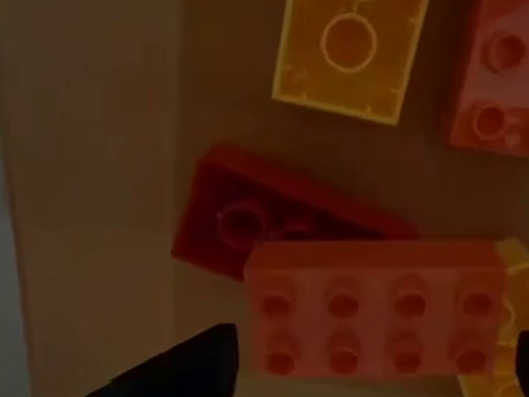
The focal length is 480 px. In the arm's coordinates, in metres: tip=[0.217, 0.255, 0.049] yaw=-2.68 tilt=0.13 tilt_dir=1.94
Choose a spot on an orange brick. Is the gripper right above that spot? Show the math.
Orange brick: pixel (378, 310)
Going straight down, the gripper lands at: (381, 318)
Offset right in the image ≈ 0.000 m
Offset up in the image ≈ 0.001 m
Image right, in the arm's axes = (cos(yaw), sin(yaw)) = (cos(-2.68), sin(-2.68)) = (-0.895, -0.445)
Image up, in the arm's axes = (-sin(yaw), cos(yaw)) = (0.445, -0.895)
Move = offset right × image right + offset up × image up = 0.000 × (-0.895, -0.445) + 0.001 × (0.445, -0.895) = (0.000, -0.001) m
Target = tip + move = (0.217, 0.255) + (0.000, -0.001) = (0.217, 0.254) m
Length of the move = √(0.000² + (-0.001)²) = 0.001 m
Lined up (within 0.02 m)? 0.001 < 0.02, so yes
